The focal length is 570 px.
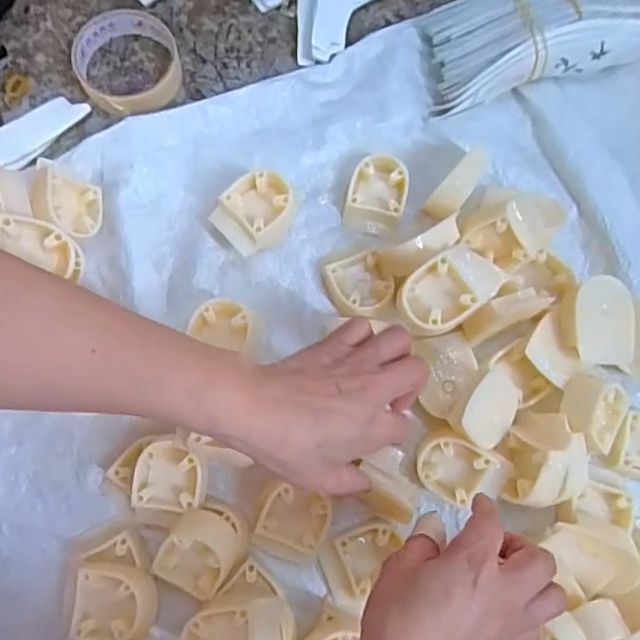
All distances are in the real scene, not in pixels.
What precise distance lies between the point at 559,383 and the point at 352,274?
174 millimetres

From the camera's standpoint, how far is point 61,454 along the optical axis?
413 millimetres

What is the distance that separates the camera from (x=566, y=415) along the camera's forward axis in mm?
395

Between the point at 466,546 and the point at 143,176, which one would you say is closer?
the point at 466,546

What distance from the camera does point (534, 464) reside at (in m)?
0.388

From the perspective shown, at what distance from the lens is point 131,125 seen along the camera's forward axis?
1.506 feet

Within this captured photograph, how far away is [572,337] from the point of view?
0.425 meters

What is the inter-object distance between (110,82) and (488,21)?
31.6 cm

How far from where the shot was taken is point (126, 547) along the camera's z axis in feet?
1.260

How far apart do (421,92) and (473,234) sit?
0.142m

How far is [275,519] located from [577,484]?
8.28 inches

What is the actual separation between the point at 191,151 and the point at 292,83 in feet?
0.341

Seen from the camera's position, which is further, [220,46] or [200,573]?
[220,46]

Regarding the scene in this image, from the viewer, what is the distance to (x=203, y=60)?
50.3cm

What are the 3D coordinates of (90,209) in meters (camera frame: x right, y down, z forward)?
(-0.182, -0.087, 0.453)

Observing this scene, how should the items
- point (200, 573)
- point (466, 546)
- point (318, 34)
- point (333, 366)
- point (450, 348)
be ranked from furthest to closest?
point (318, 34), point (450, 348), point (200, 573), point (333, 366), point (466, 546)

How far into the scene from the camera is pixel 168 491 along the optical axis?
0.386m

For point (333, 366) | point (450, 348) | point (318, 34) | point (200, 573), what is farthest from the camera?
point (318, 34)

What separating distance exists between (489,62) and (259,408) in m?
0.347

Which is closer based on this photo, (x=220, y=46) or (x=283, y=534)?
(x=283, y=534)

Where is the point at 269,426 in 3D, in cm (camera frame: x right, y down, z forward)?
(-2.6, 5.6, 29.3)

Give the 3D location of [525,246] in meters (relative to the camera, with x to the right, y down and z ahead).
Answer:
(0.153, -0.054, 0.433)

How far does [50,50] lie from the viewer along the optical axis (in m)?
0.496
